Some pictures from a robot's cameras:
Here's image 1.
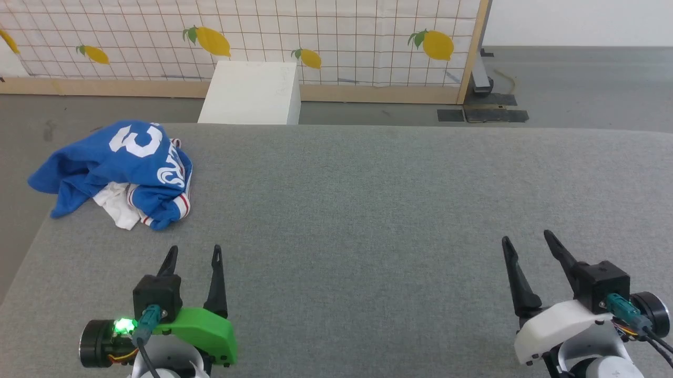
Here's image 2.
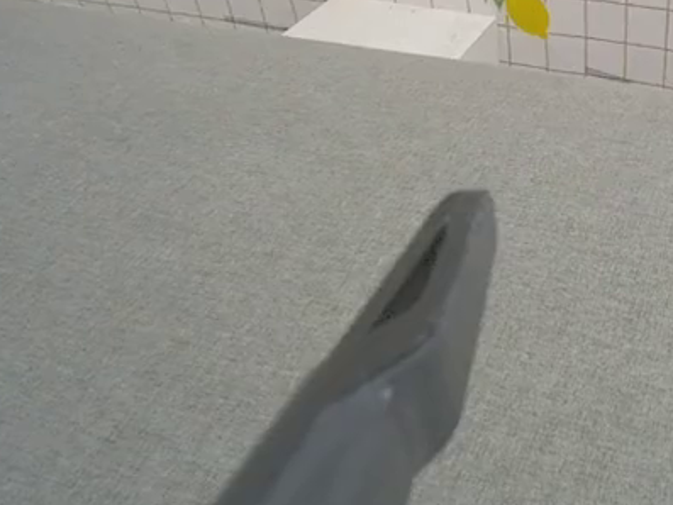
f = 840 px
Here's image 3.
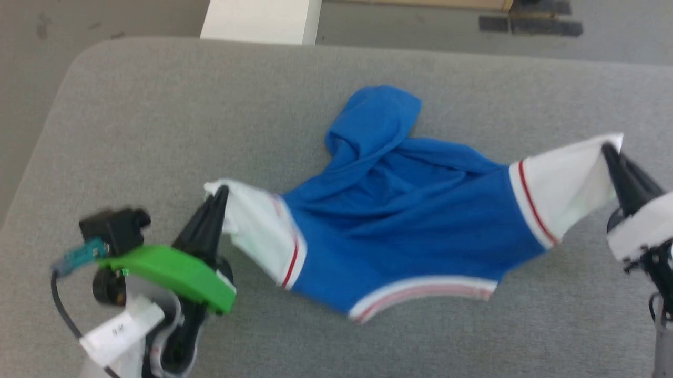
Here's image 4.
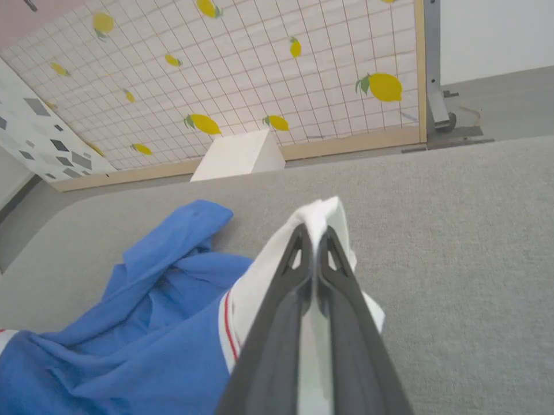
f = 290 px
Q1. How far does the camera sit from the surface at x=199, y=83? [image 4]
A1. That's 0.848 m.

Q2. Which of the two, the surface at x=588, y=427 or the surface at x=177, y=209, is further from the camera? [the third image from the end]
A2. The surface at x=177, y=209.

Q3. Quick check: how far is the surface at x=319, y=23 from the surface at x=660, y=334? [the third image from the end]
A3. Close to 0.805 m.

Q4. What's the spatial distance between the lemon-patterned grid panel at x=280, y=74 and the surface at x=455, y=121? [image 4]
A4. Close to 0.507 m.

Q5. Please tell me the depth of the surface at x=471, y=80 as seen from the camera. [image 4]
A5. About 0.788 m.

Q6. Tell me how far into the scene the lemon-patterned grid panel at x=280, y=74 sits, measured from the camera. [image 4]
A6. Maybe 0.762 m.

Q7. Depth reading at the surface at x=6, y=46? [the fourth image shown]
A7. It's roughly 0.909 m from the lens.

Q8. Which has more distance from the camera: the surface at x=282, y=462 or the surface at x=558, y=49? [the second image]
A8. My answer is the surface at x=558, y=49.

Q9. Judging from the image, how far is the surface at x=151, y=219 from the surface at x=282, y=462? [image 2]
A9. approx 0.308 m

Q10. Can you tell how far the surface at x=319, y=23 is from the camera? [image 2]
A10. Maybe 1.012 m.

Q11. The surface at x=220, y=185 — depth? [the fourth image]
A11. 0.431 m from the camera.

